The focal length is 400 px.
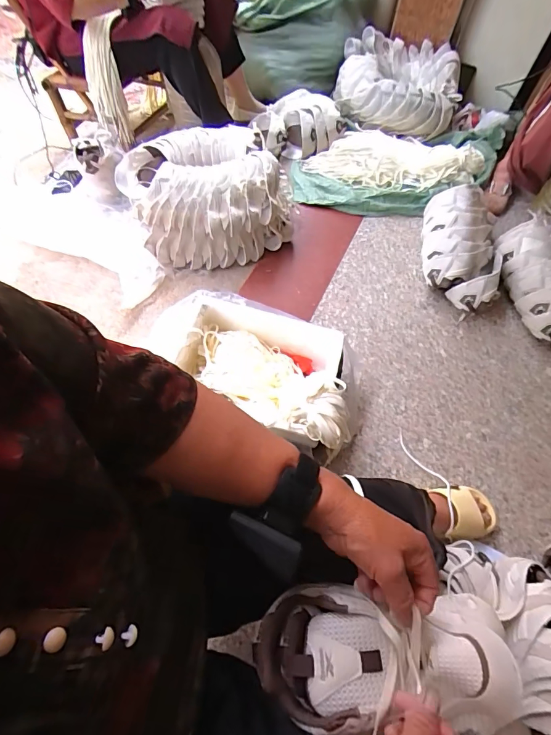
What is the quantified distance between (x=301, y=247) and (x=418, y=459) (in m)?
0.704

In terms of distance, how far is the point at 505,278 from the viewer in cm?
110.0

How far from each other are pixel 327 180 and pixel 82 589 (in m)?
1.385

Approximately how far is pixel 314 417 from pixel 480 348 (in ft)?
1.957

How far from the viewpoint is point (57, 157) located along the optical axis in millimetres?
1598

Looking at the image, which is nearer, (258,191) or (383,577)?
(383,577)

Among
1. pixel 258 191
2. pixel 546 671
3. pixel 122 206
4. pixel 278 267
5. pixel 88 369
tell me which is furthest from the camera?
pixel 122 206

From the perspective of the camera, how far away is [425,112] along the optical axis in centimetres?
136.8

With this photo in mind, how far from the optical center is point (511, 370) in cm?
103.1

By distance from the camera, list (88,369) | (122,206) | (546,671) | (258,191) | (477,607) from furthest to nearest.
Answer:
(122,206) → (258,191) → (546,671) → (477,607) → (88,369)

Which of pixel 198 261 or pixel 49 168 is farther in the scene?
pixel 49 168

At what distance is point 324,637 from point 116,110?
1.738m

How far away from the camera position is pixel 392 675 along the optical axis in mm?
339

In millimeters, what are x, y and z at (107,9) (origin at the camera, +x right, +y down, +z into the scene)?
(-528, -1125, 1251)

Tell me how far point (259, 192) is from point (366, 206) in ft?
1.385

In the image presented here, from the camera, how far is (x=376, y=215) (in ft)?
4.226

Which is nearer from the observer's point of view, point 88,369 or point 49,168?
point 88,369

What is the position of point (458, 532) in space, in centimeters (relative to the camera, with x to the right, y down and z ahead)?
(35.5, 31.9, 77.1)

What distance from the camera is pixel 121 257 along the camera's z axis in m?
1.252

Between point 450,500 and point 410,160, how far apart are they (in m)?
1.105

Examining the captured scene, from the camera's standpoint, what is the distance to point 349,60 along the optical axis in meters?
1.414

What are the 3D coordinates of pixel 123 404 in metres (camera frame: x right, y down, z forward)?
(-0.109, 0.026, 0.285)

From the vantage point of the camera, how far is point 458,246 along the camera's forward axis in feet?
3.410
